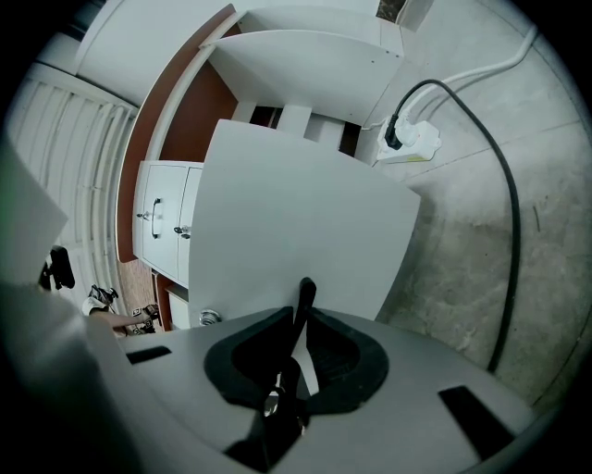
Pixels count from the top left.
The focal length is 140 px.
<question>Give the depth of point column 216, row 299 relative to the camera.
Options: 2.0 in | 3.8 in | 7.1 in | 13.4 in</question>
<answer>3.8 in</answer>
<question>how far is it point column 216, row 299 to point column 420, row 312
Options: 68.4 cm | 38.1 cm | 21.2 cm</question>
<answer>21.2 cm</answer>
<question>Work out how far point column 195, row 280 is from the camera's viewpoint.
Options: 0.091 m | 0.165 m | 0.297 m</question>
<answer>0.091 m</answer>
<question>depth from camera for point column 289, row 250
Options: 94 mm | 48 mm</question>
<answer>94 mm</answer>
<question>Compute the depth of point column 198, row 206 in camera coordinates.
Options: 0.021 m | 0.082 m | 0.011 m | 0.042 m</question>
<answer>0.082 m</answer>
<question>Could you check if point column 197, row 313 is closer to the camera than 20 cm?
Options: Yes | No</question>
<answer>Yes</answer>
